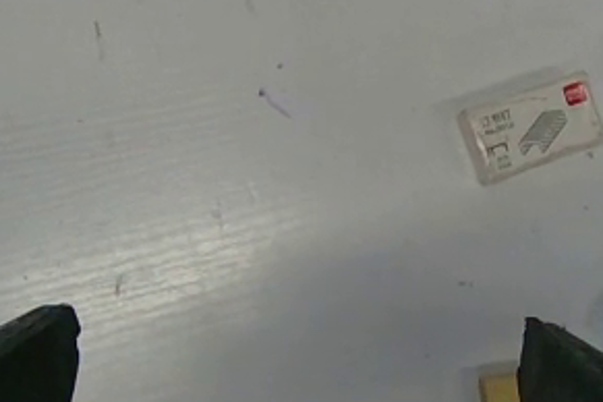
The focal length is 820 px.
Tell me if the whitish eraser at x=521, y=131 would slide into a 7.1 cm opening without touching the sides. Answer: Yes
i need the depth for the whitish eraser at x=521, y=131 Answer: 32.8 cm
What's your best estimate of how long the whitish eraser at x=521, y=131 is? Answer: 5.4 cm
